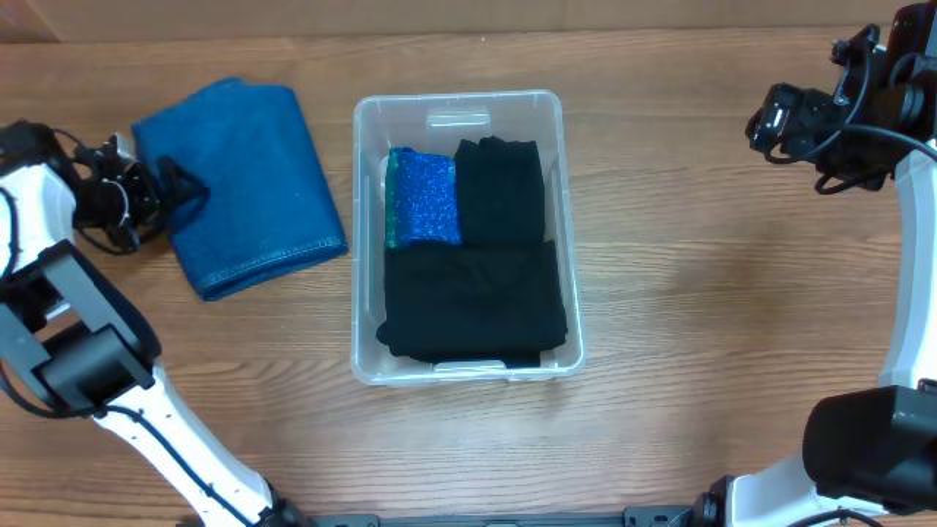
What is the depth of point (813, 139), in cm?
63.9
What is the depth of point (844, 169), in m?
0.65
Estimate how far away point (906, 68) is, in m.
0.54
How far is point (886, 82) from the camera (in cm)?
57.8
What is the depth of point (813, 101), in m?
0.64
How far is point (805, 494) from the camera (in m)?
0.53
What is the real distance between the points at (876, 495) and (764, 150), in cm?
33.9
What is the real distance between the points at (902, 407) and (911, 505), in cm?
11.3
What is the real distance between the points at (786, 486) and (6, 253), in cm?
68.9
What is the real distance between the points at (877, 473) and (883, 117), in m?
0.26
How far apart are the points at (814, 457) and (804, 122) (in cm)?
32.0
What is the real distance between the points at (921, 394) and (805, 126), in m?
0.32
